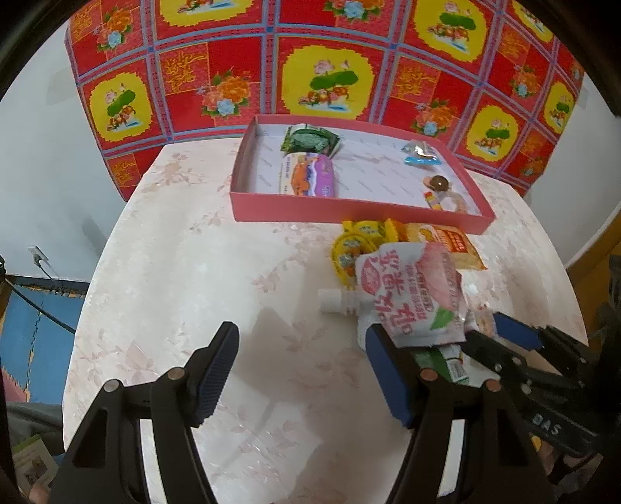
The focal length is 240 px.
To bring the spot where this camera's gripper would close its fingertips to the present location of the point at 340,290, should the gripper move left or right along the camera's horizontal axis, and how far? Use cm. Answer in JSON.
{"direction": "right", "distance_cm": 2.7}

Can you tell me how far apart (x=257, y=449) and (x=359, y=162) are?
303mm

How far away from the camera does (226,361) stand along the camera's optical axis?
0.314 ft

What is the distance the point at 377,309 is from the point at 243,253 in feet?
0.36

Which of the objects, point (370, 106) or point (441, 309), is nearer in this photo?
point (441, 309)

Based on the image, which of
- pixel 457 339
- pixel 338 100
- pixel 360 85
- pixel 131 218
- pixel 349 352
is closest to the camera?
pixel 457 339

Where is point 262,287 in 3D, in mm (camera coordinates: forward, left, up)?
(170, 27, -17)

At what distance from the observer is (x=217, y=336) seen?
101 millimetres

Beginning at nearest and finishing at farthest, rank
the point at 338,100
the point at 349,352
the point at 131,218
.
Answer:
the point at 349,352
the point at 131,218
the point at 338,100

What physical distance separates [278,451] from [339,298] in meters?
0.11

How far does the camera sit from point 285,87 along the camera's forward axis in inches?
9.40

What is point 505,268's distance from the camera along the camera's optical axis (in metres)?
0.20

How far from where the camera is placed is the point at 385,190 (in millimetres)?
243

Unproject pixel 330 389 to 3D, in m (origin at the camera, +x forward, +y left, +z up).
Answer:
(0.134, -0.019, -0.079)

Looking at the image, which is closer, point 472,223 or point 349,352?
point 349,352

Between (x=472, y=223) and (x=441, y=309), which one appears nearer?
(x=441, y=309)

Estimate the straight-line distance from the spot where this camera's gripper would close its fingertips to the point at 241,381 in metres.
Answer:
0.05

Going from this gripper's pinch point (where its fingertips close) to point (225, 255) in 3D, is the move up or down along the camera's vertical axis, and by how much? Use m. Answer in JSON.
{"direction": "up", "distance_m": 0.042}

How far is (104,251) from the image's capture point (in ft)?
0.56

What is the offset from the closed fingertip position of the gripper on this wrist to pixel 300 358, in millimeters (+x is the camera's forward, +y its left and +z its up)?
(14, 0, -26)

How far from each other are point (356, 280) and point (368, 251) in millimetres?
26

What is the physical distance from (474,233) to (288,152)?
0.24 m

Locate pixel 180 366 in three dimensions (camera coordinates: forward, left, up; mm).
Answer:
(132, 79, -67)

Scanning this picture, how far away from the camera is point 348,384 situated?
13.6 centimetres

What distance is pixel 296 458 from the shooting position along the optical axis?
0.354 feet

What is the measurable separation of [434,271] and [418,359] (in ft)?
0.19

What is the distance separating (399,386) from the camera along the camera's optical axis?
0.239ft
